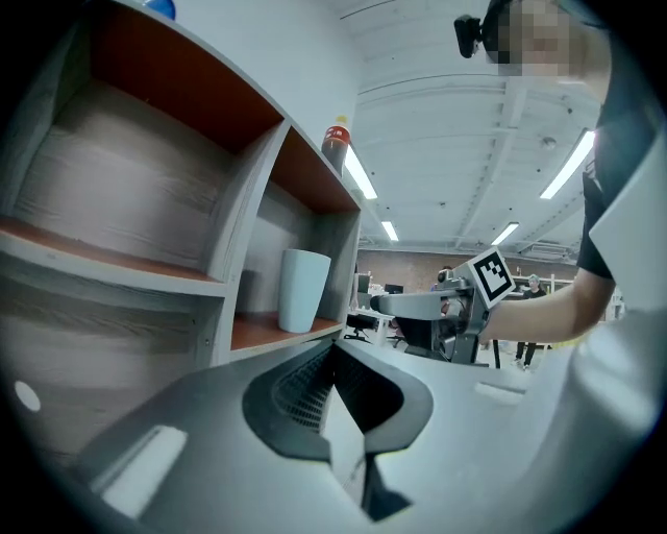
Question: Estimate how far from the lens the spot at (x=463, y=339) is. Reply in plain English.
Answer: 14.9 cm, roughly.

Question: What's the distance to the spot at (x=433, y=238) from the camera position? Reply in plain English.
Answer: 375.0 cm.

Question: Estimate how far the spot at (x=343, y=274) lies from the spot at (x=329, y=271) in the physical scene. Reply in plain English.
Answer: That's roughly 3.7 cm.

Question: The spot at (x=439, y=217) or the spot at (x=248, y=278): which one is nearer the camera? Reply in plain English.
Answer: Pretty sure it's the spot at (x=248, y=278).

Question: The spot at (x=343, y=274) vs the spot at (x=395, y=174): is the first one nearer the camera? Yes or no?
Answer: Yes.

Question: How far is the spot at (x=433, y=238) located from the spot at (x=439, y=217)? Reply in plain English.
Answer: The distance is about 88.1 cm.

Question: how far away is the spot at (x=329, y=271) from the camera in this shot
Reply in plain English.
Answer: Maybe 37.2 cm.

